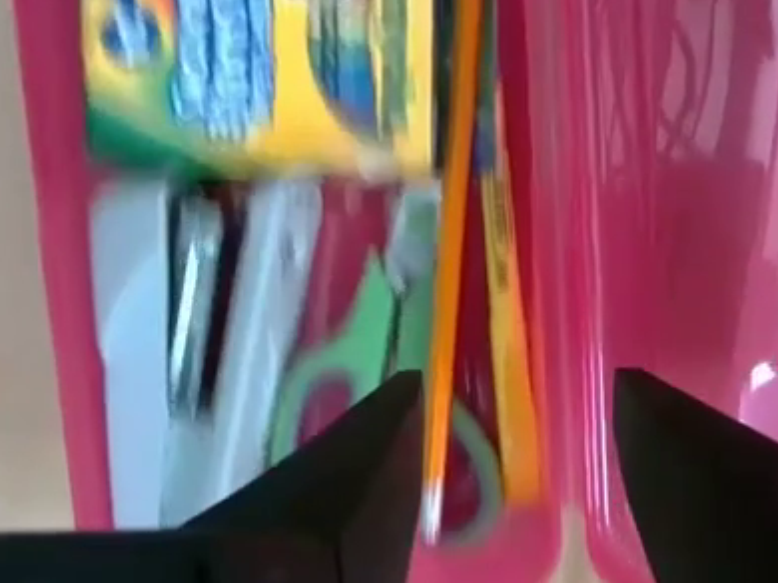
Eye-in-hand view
Rotating the picture 90 degrees counterclockwise, which would sit farther left, the green-handled scissors at (354, 378) or the orange pencil at (453, 204)? -> The orange pencil
After rotating the image 180 degrees, would the orange pencil at (453, 204) be shown higher than the green-handled scissors at (354, 378)? -> No
Sweeping sideways from the photo's centre, which direction gets you to the edge without ever passing the yellow-green crayon box at (256, 44), left or right? -> Right
If the green-handled scissors at (354, 378) were removed, would the number of items to the right of the gripper, from the camera's view, go down? -> No
